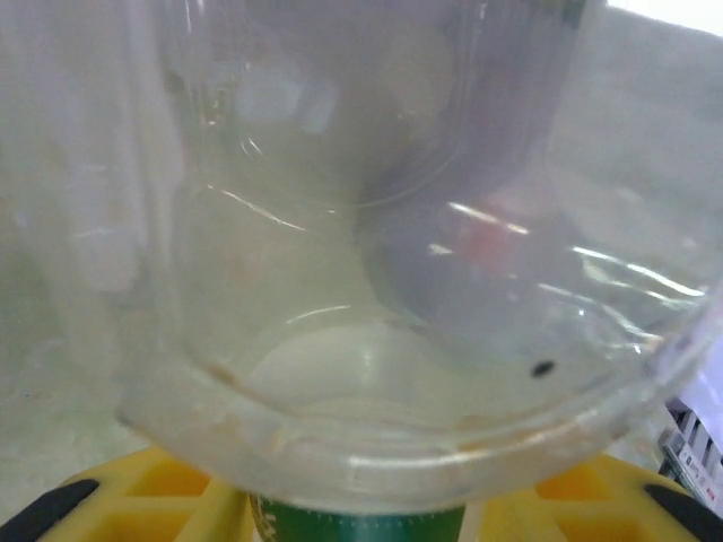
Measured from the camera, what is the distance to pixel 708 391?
628mm

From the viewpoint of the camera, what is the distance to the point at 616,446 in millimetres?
475

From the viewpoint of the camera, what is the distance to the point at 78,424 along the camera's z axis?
205mm

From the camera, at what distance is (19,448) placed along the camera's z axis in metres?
0.189

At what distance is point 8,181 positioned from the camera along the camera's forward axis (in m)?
0.235

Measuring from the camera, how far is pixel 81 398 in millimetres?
211

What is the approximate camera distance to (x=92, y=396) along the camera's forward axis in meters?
0.214

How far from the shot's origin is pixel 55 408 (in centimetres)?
20.3

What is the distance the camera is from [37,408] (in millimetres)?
199
